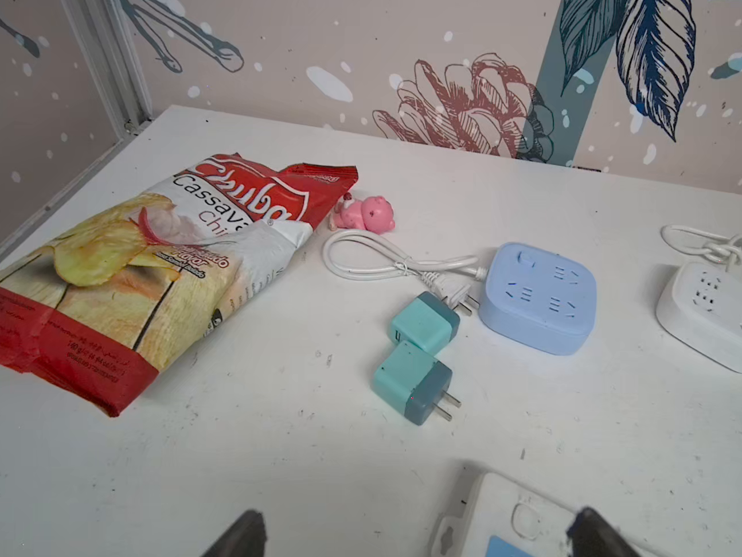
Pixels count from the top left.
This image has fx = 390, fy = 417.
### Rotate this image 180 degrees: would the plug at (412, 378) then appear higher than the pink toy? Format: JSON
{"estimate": "yes"}

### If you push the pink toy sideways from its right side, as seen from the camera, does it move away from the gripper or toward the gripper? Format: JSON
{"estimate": "away from the gripper"}

